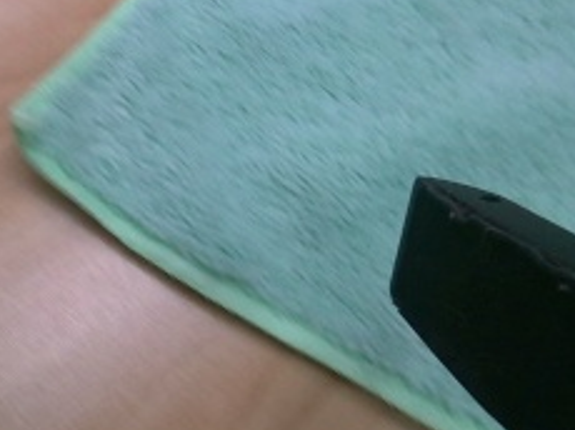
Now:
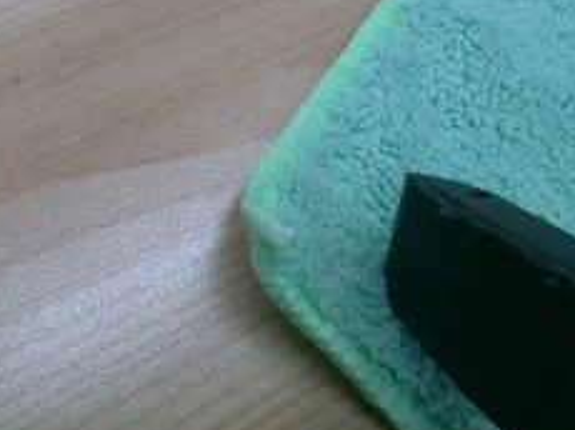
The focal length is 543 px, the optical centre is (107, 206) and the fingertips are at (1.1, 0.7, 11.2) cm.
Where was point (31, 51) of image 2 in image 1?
out of view
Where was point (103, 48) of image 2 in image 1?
out of view
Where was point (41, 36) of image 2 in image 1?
out of view
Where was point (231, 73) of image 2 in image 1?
[33, 28]
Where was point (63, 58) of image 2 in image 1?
out of view
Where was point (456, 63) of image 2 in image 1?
[195, 9]
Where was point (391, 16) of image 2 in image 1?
out of view
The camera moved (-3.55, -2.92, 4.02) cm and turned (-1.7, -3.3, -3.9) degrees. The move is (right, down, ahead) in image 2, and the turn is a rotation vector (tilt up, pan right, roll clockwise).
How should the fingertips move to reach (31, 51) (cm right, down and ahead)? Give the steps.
In image 1: out of view, so can't triangulate
Depth: about 12.0 cm
Right of the camera = (x - centre x) * depth / focal length = (31 - 107) * 12.0 / 543 = -1.7 cm
Down from the camera = (y - centre y) * depth / focal length = (51 - 206) * 12.0 / 543 = -3.4 cm
Offset = (right, down, depth) - fingertips = (-1.7, -3.4, 12.0) - (1.1, 0.7, 11.2) = (-2.8, -4.1, 0.8) cm
Would closing now pinch that exact spot? no
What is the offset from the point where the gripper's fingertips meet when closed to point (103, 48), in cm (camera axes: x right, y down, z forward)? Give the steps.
In image 1: out of view, so can't triangulate
Depth: about 12.0 cm
Right of the camera = (x - centre x) * depth / focal length = (103 - 107) * 12.0 / 543 = -0.1 cm
Down from the camera = (y - centre y) * depth / focal length = (48 - 206) * 12.0 / 543 = -3.5 cm
Offset = (right, down, depth) - fingertips = (-0.1, -3.5, 12.0) - (1.1, 0.7, 11.2) = (-1.2, -4.2, 0.8) cm
Would closing now pinch that exact spot? no
